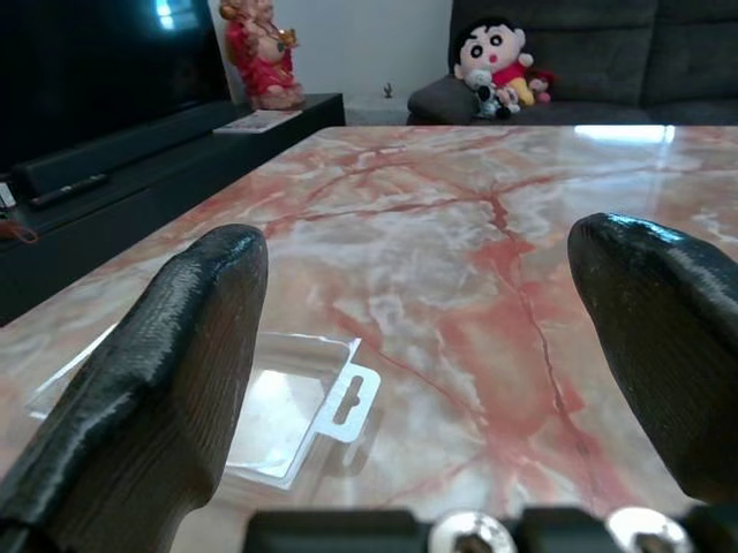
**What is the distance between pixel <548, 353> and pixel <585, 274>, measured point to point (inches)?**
8

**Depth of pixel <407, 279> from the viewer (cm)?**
38

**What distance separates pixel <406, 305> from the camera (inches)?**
14

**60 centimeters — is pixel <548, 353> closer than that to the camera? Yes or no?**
yes

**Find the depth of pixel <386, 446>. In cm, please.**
24

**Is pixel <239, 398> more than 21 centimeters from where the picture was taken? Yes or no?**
no

